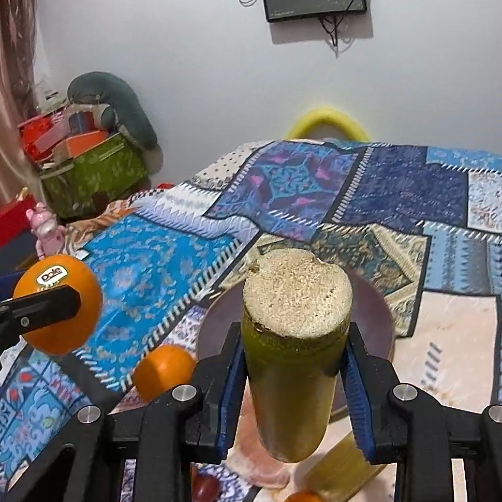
Q1. How much is the width of the green-yellow cut stalk at (294, 352)? (in millimetres) Return JSON.
A1. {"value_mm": 30}

Q2. The green storage box at (92, 176) or the green-yellow cut stalk at (294, 352), which one's closer? Return JSON.
A2. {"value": "green-yellow cut stalk"}

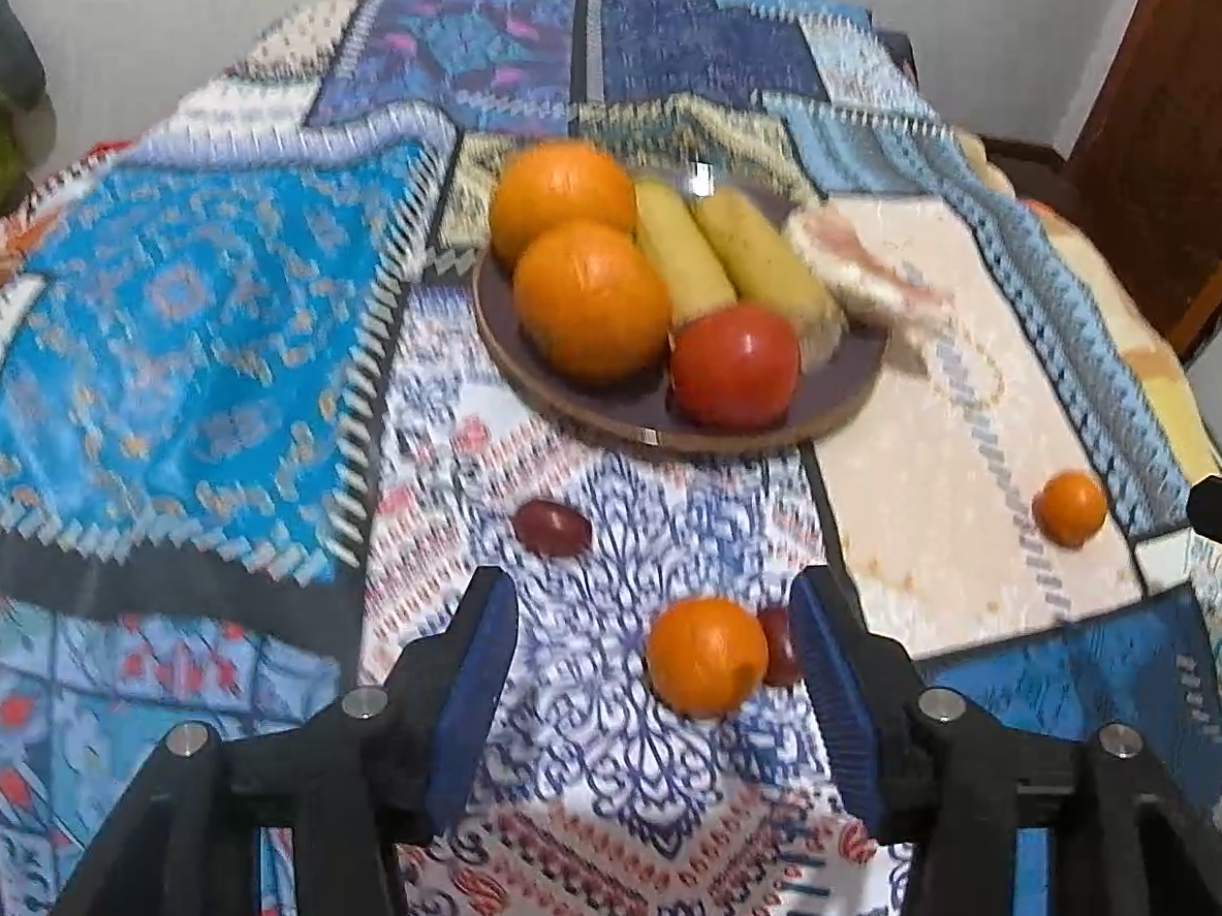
Q3. How much is the width of the small orange at (705, 655)? (in millimetres) Return JSON.
A3. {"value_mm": 36}

Q4. The red tomato at (735, 364) or the pale fruit slice at (847, 255), which one's closer? Return JSON.
A4. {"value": "red tomato"}

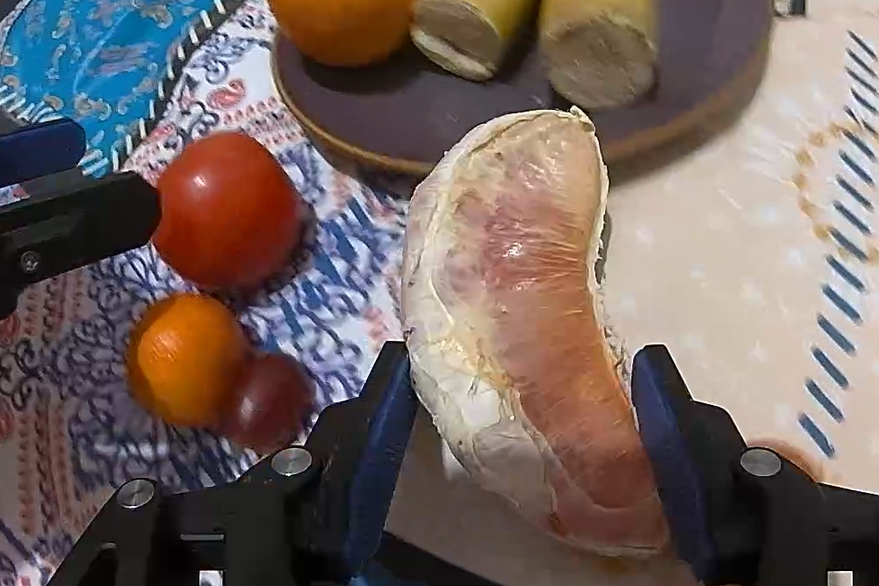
Q5. How much is the width of the peeled pink pomelo segment at (527, 311)? (in millimetres) Return JSON.
A5. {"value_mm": 41}

